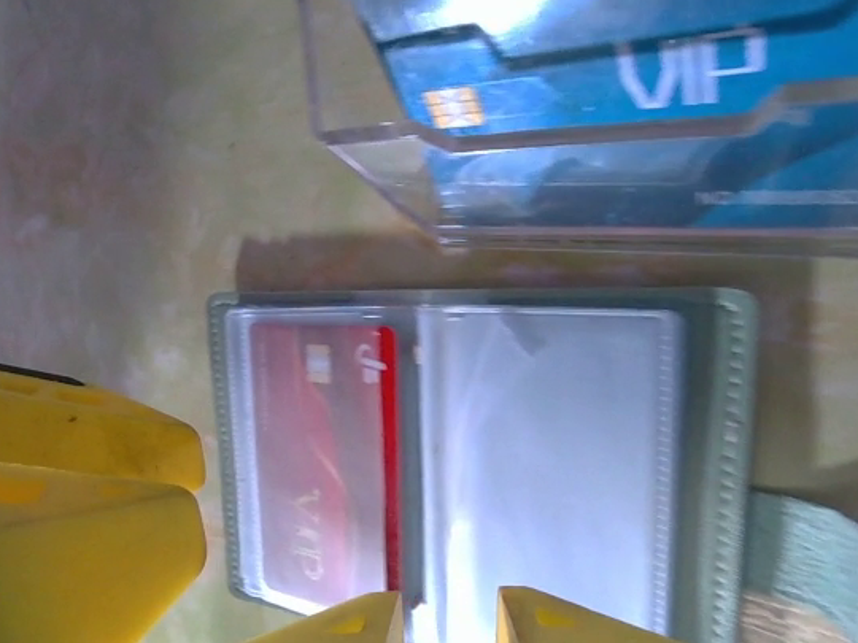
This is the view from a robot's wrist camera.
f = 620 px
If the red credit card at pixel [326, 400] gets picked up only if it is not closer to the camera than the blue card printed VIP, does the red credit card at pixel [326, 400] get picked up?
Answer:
yes
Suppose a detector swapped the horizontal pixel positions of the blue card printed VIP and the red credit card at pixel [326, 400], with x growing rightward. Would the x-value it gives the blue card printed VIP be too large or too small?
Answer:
too small
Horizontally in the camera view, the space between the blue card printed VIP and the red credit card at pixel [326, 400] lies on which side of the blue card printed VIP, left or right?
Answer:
left
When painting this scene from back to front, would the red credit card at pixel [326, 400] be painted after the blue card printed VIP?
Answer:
no
